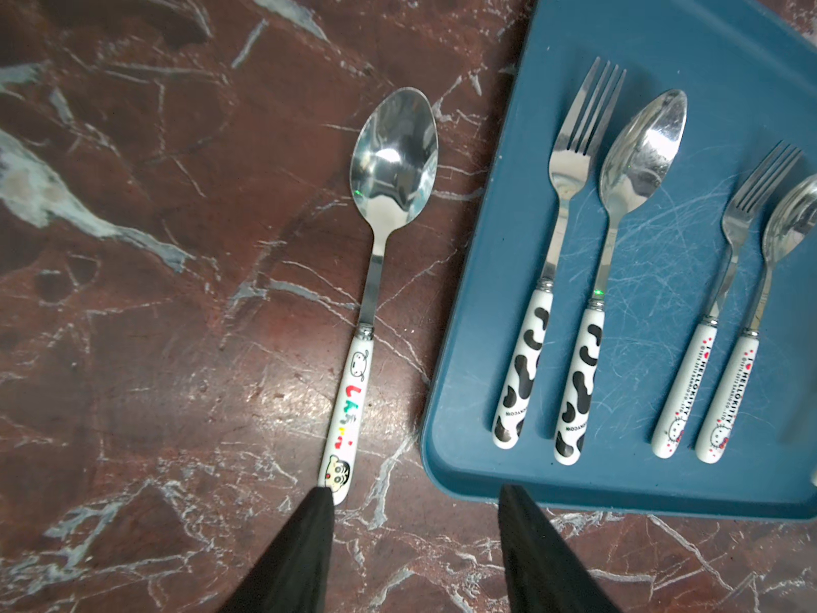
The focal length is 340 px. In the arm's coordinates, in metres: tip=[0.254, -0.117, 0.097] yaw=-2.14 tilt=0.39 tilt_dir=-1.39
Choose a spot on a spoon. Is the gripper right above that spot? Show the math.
Spoon: pixel (642, 151)
Going straight down, the gripper lands at: (370, 385)
Error right in the picture ~ 0.127 m
Error up in the picture ~ 0.102 m
Picture right, in the arm's axes = (cos(yaw), sin(yaw)) = (cos(-2.14), sin(-2.14)) = (-0.539, -0.842)
Picture up, in the arm's axes = (-sin(yaw), cos(yaw)) = (0.842, -0.539)
Move = error right * picture right + error up * picture up = 0.127 * (-0.539, -0.842) + 0.102 * (0.842, -0.539) = (0.017, -0.162) m
Goal = tip + move = (0.254, -0.117) + (0.017, -0.162) = (0.271, -0.279) m
Distance to move = sqrt(0.017**2 + (-0.162)**2) = 0.163 m
Lined up (within 0.02 m)? 0.163 >= 0.02, so no
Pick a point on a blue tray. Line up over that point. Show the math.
Blue tray: pixel (761, 84)
Going straight down, the gripper lands at: (370, 385)
Error right in the picture ~ 0.225 m
Error up in the picture ~ 0.143 m
Picture right, in the arm's axes = (cos(yaw), sin(yaw)) = (cos(-2.14), sin(-2.14)) = (-0.539, -0.842)
Picture up, in the arm's axes = (-sin(yaw), cos(yaw)) = (0.842, -0.539)
Move = error right * picture right + error up * picture up = 0.225 * (-0.539, -0.842) + 0.143 * (0.842, -0.539) = (-0.001, -0.267) m
Goal = tip + move = (0.254, -0.117) + (-0.001, -0.267) = (0.253, -0.384) m
Distance to move = sqrt((-0.001)**2 + (-0.267)**2) = 0.267 m
Lined up before moving (within 0.02 m)? 0.267 >= 0.02, so no
